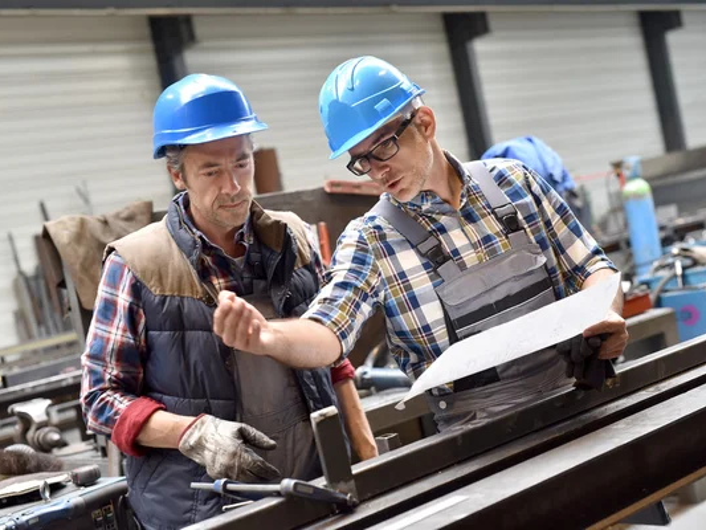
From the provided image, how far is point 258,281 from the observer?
172 cm

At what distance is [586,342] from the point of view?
147cm

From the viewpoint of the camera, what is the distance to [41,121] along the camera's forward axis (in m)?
6.38

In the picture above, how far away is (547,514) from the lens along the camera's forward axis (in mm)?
1163

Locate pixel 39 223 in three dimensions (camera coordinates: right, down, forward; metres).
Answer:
(-2.28, -0.30, 6.32)

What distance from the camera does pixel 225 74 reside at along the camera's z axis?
23.8 ft

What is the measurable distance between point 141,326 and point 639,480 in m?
0.91

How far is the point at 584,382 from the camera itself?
1476mm

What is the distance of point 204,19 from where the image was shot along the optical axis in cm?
706

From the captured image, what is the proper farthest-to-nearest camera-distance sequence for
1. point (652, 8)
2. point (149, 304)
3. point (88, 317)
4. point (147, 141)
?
point (652, 8)
point (147, 141)
point (88, 317)
point (149, 304)

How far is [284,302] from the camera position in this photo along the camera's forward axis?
1.71 meters

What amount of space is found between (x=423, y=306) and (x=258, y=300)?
33cm

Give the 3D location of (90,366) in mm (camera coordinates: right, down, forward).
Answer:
(-487, 188, 1620)

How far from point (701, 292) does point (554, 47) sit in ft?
21.3

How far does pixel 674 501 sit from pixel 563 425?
8.7 inches

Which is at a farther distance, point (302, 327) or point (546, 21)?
point (546, 21)

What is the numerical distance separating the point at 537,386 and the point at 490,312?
0.17m

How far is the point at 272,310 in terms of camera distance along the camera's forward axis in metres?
1.69

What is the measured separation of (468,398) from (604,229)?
797 centimetres

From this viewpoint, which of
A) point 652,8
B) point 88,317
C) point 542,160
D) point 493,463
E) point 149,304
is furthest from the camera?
point 652,8

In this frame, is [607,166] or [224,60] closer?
[224,60]

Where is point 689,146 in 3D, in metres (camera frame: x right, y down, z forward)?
(4.28, -1.51, 11.01)

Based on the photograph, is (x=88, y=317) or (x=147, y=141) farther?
(x=147, y=141)
